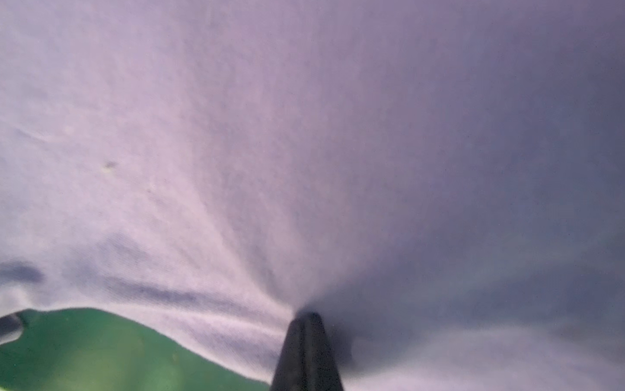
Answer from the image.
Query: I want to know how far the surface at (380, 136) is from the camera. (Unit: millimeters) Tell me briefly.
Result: The depth is 65 millimetres.
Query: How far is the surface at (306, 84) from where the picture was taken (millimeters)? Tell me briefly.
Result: Looks like 59 millimetres.
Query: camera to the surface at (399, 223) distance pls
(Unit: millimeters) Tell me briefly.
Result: About 76 millimetres from the camera.
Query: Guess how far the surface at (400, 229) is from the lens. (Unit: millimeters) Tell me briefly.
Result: About 77 millimetres.
